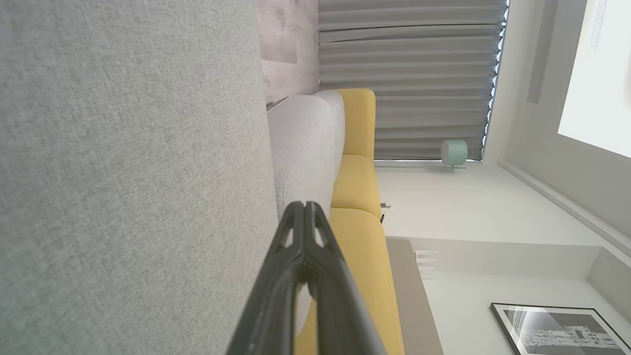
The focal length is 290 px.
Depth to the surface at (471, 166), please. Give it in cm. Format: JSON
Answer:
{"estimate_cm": 350.4}
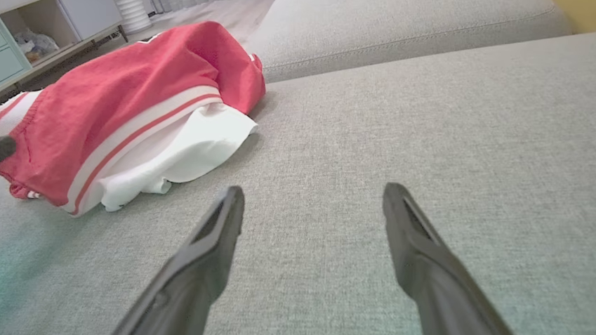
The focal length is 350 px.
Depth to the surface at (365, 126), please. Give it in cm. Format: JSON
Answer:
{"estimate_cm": 24.9}
